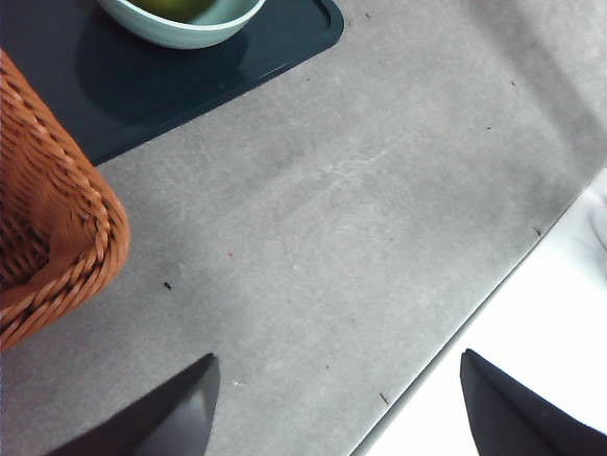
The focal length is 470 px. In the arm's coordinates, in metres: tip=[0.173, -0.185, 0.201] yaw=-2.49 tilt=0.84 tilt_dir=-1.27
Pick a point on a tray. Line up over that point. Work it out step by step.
Tray: at (272, 51)
Going straight down, the gripper lands at: (234, 419)
Error right in the image ≈ 0.002 m
Error up in the image ≈ 0.265 m
Image right, in the arm's axes = (cos(yaw), sin(yaw)) = (cos(-2.49), sin(-2.49)) = (-0.795, -0.606)
Image up, in the arm's axes = (-sin(yaw), cos(yaw)) = (0.606, -0.795)
Move = error right * image right + error up * image up = 0.002 * (-0.795, -0.606) + 0.265 * (0.606, -0.795) = (0.159, -0.212) m
Target = tip + move = (0.173, -0.185) + (0.159, -0.212) = (0.332, -0.397) m
Distance to move = sqrt(0.159^2 + (-0.212)^2) = 0.265 m
Lined up to begin with (within 0.02 m)? 0.265 >= 0.02, so no
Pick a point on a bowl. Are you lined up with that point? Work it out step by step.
Bowl: at (176, 26)
Going straight down, the gripper lands at: (234, 419)
Error right in the image ≈ -0.064 m
Error up in the image ≈ 0.207 m
Image right, in the arm's axes = (cos(yaw), sin(yaw)) = (cos(-2.49), sin(-2.49)) = (-0.795, -0.606)
Image up, in the arm's axes = (-sin(yaw), cos(yaw)) = (0.606, -0.795)
Move = error right * image right + error up * image up = -0.064 * (-0.795, -0.606) + 0.207 * (0.606, -0.795) = (0.176, -0.126) m
Target = tip + move = (0.173, -0.185) + (0.176, -0.126) = (0.349, -0.311) m
Distance to move = sqrt(0.176^2 + (-0.126)^2) = 0.216 m
Lined up (within 0.02 m)? 0.216 >= 0.02, so no
